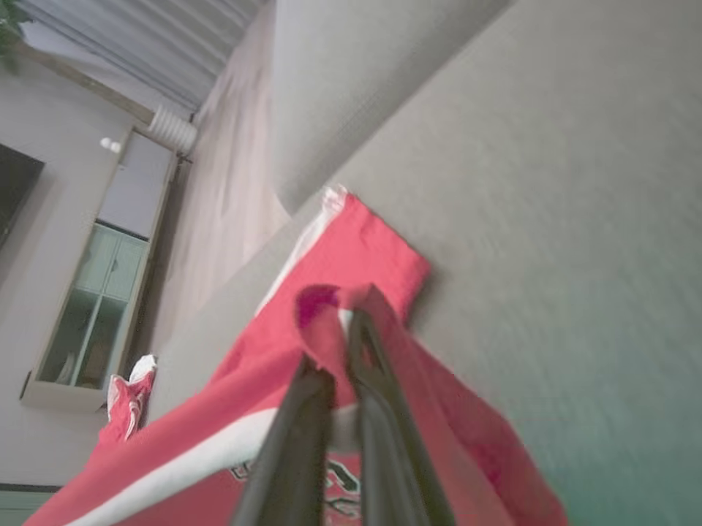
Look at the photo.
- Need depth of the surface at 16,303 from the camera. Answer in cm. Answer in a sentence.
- The camera is separated from the surface at 16,303 by 193.3 cm.
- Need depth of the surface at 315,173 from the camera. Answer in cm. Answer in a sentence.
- The camera is separated from the surface at 315,173 by 50.7 cm.
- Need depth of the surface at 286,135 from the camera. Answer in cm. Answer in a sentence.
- The camera is separated from the surface at 286,135 by 54.8 cm.
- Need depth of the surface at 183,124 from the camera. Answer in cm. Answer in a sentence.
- The camera is separated from the surface at 183,124 by 316.7 cm.
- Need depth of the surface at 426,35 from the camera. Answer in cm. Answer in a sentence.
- The camera is separated from the surface at 426,35 by 39.2 cm.
